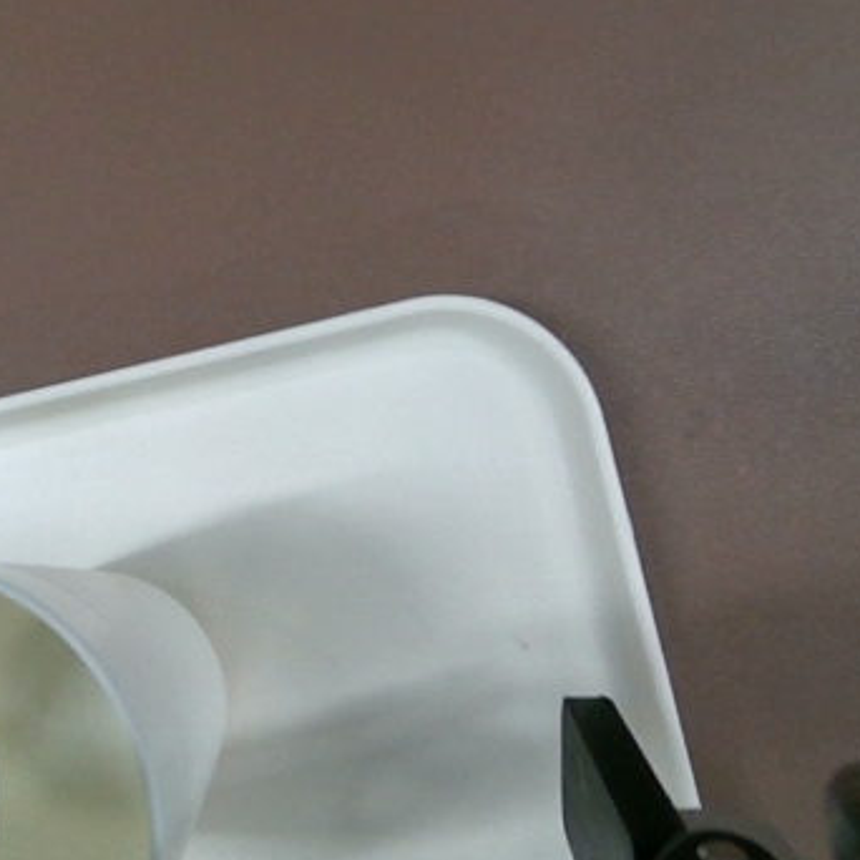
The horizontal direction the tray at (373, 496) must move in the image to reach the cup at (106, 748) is left.
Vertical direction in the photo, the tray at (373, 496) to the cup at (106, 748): down.
